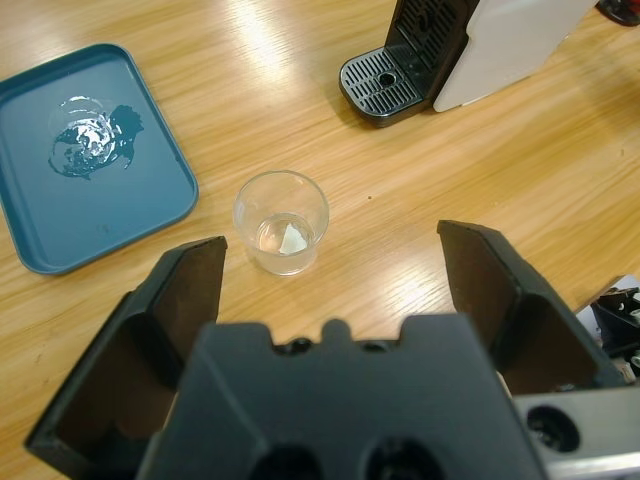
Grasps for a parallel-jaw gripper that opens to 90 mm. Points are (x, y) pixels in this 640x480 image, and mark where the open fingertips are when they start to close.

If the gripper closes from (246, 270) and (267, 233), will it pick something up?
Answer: Yes

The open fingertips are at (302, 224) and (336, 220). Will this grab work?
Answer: Yes

